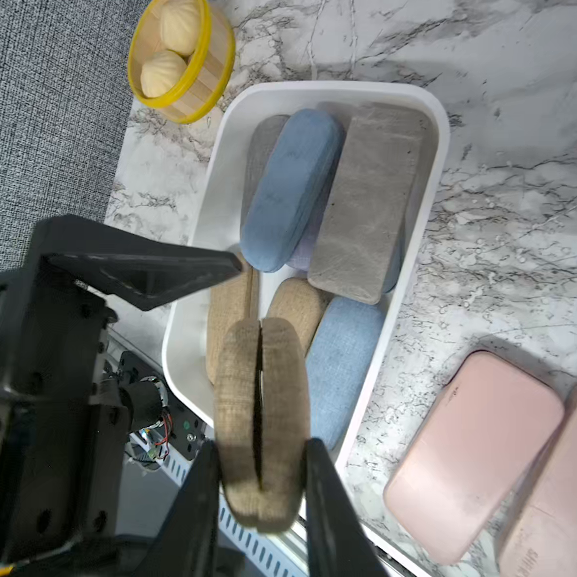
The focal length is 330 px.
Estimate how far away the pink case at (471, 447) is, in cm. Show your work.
Real size ~ 16.0 cm
Opposite edges: (410, 533), (525, 373)
Size in the image = sqrt((525 - 410)**2 + (533 - 373)**2) = 197 px
Depth = focal length * real size / size in the image = 330 * 16.0 / 197 = 26.8 cm
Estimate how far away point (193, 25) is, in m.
0.461
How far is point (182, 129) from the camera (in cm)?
54.7
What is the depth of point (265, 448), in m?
0.087
